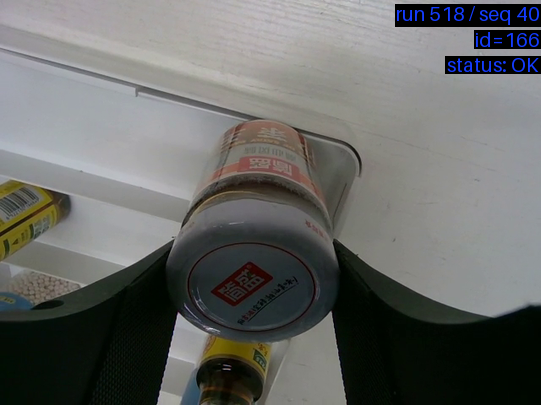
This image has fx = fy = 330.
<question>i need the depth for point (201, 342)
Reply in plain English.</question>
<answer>Roughly 31.8 centimetres.</answer>
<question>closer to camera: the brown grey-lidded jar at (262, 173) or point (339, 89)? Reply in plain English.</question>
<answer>Should be the brown grey-lidded jar at (262, 173).</answer>
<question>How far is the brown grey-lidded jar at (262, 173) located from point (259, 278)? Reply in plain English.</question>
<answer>Looks like 3.7 centimetres.</answer>
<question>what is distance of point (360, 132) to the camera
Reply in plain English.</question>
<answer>Roughly 21.5 centimetres.</answer>
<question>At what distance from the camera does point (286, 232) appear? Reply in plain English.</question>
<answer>The camera is 10.0 centimetres from point (286, 232).</answer>
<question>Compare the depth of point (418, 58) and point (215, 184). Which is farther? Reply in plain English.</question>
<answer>That would be point (418, 58).</answer>
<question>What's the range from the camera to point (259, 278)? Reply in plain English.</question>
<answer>Somewhere near 10.6 centimetres.</answer>
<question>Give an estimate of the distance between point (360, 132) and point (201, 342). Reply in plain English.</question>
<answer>Best guess: 24.2 centimetres.</answer>
